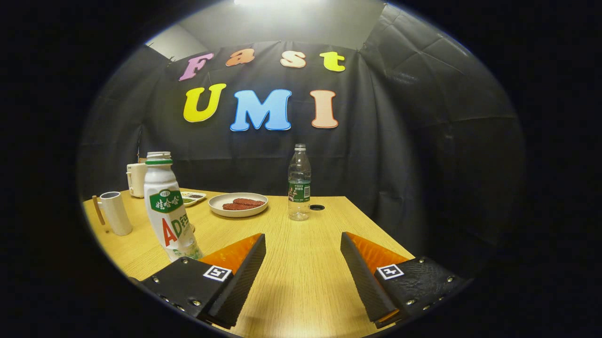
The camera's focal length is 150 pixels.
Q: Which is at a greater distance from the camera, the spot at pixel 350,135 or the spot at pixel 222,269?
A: spot at pixel 350,135
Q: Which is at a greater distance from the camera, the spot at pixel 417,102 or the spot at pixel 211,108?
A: spot at pixel 211,108
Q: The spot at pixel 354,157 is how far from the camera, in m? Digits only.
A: 0.862
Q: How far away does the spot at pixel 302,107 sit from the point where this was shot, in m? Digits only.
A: 0.811
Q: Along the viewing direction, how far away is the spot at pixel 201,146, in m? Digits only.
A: 0.759
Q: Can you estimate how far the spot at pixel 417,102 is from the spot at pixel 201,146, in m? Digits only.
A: 1.218
